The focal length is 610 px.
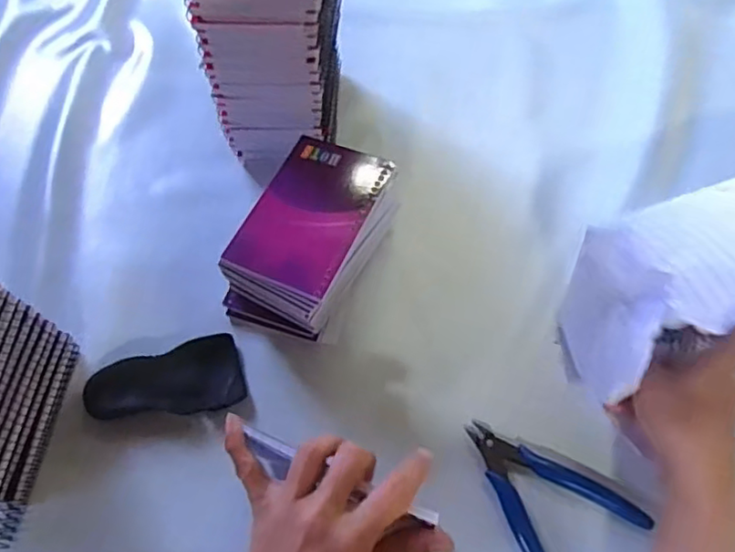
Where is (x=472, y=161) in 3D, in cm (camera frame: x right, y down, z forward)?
(9.2, -10.2, 57.6)

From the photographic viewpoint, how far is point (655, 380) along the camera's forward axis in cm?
41.1

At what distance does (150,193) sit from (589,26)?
46.4cm

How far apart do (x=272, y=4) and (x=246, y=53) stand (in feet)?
0.171

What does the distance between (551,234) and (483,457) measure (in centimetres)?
19.7

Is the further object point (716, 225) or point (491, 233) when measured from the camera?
point (491, 233)

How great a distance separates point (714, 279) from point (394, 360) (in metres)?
0.210

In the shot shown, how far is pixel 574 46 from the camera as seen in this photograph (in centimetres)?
64.5

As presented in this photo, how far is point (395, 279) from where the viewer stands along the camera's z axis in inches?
19.96

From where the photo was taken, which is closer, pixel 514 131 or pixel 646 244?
pixel 646 244

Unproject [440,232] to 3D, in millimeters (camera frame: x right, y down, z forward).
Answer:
(59, -35, 532)

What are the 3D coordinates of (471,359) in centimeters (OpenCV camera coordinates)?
(7.6, 6.4, 46.9)

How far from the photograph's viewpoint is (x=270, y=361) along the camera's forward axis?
1.519ft

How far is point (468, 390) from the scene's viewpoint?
455 millimetres

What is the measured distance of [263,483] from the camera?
356 mm

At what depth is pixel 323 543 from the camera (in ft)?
1.074

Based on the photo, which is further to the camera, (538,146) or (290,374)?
(538,146)

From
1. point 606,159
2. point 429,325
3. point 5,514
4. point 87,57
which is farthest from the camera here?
point 87,57

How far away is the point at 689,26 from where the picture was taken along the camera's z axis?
25.40 inches

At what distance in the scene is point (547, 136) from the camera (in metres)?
0.583

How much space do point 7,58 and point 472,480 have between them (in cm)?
61.3

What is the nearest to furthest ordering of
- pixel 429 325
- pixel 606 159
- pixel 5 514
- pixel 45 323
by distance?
pixel 5 514 → pixel 45 323 → pixel 429 325 → pixel 606 159

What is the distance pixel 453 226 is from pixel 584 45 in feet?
0.828
